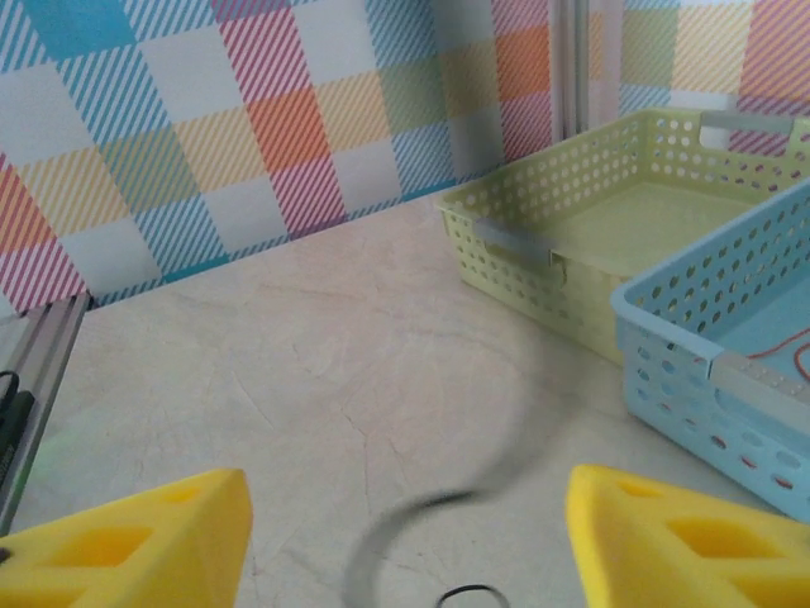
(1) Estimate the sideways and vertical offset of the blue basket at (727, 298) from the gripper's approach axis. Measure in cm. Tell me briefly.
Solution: The gripper should go 20.8 centimetres right and 6.3 centimetres down.
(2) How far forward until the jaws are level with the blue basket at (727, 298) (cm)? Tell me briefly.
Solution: Approximately 22.0 centimetres.
